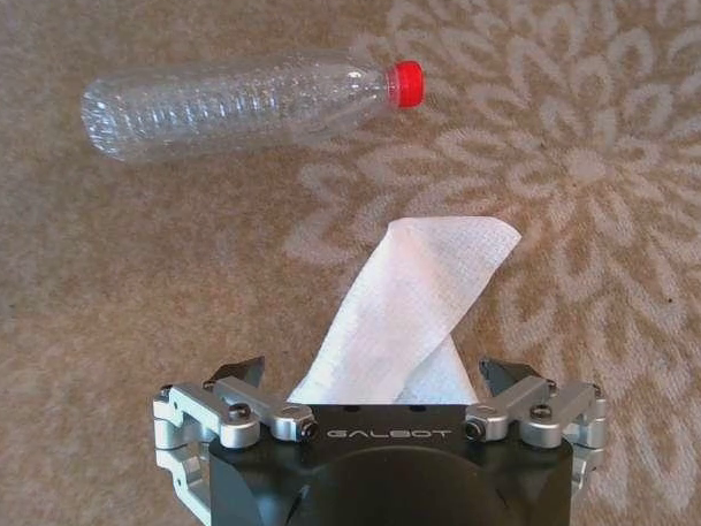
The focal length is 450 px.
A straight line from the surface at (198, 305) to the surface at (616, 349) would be 0.274 m long.
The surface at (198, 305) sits 0.295 m from the camera.
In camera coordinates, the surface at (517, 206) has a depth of 0.318 m.
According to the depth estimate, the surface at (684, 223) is 0.315 m from the camera.
